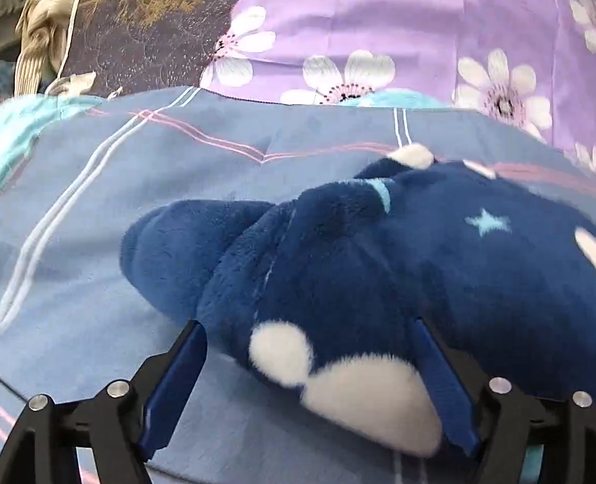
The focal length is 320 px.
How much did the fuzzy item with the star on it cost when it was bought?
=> The photo can't tell us what it cost.
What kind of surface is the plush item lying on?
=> A blue sheet with pink and white lines
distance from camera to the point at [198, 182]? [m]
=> 0.279 m
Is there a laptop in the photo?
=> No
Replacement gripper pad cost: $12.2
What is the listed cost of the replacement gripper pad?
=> $12.2
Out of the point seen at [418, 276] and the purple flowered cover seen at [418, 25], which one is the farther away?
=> the purple flowered cover
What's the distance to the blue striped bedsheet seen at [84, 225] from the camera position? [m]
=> 0.219 m
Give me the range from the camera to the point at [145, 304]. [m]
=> 0.181 m
